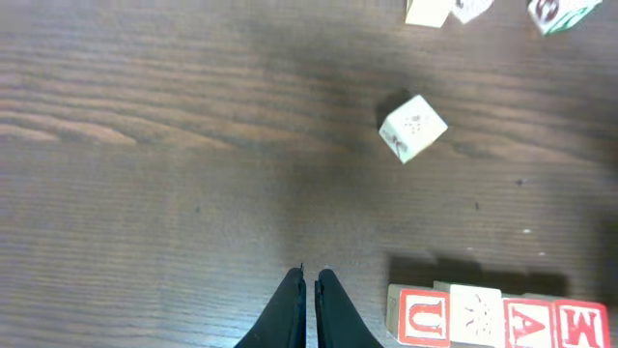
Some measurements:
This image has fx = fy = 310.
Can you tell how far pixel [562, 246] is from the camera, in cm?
22.0
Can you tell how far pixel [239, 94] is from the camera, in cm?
25.0
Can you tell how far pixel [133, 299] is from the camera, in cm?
21.1
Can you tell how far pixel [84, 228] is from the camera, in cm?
22.3
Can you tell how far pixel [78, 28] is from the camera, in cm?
26.6
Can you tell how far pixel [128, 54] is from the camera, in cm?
25.9
